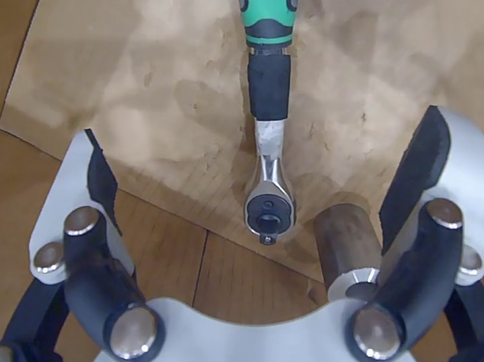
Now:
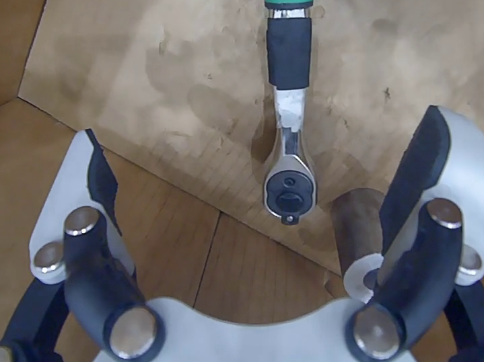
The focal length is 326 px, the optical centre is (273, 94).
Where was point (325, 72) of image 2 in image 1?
[305, 101]
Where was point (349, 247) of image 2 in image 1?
[331, 262]
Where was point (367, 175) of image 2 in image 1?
[345, 193]
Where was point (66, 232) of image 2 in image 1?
on the gripper
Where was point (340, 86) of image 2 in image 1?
[320, 113]
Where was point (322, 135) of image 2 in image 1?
[303, 158]
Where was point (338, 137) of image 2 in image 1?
[318, 159]
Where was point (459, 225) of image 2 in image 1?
on the gripper
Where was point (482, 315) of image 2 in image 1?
on the gripper
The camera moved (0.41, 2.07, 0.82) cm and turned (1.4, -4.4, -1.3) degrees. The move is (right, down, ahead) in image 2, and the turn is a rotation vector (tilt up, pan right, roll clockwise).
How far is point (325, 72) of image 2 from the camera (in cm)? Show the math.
Same point in image 1: (305, 101)
Lens distortion: small
With the camera's turn undone = (305, 101) rotated by (-1.4, 4.4, 1.3) degrees = (330, 110)
Parallax in y = 110 - 72 = 38 px
Pixels from centre = 110 - 94 = 16 px
Depth = (focal length * move down - pixels from centre * move ahead) / parallax = (326 * 2.07 - 16 * 0.82) / 38 = (674.82 - 13.12) / 38 = 661.7 / 38 = 17.4 cm
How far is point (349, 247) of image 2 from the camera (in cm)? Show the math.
Same point in image 1: (331, 262)
Lens distortion: small
With the camera's turn undone = (331, 262) rotated by (-1.4, 4.4, 1.3) degrees = (354, 277)
Parallax in y = 277 - 247 = 30 px
Pixels from centre = 277 - 94 = 183 px
Depth = (focal length * move down - pixels from centre * move ahead) / parallax = (326 * 2.07 - 183 * 0.82) / 30 = (674.82 - 150.06) / 30 = 524.76 / 30 = 17.5 cm
